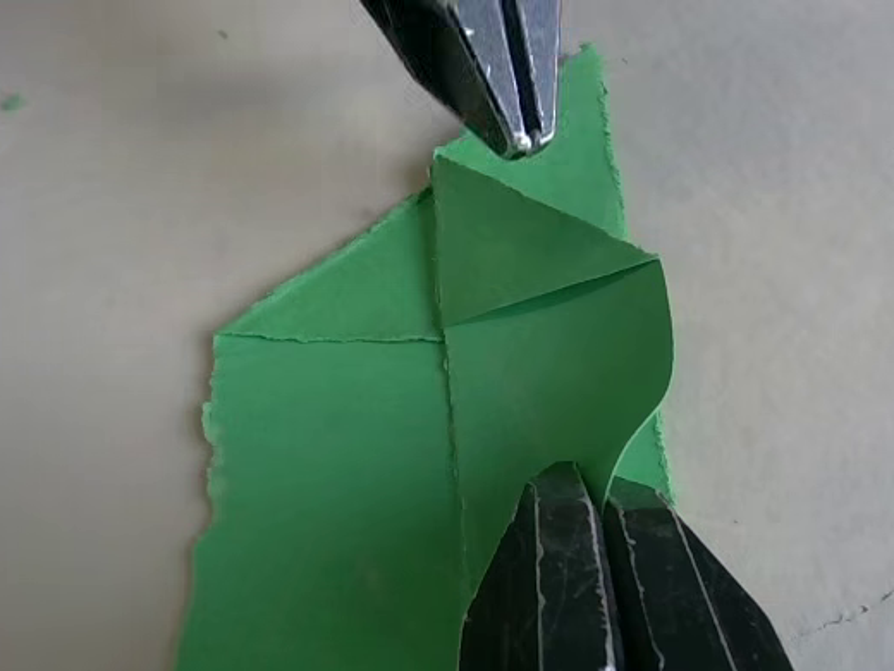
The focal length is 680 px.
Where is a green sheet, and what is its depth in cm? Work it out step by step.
Position in the image: (482, 343)
Edges: (204, 417), (665, 472)
Size in pixels = √((665 − 204)² + (472 − 417)²) = 464 px
True size ≈ 7.5 cm
Distance = focal length × true size / size in pixels = 680 × 7.5 / 464 = 11.0 cm
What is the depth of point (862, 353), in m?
0.120
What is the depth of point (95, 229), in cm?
11.5
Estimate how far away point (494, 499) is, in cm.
10.7
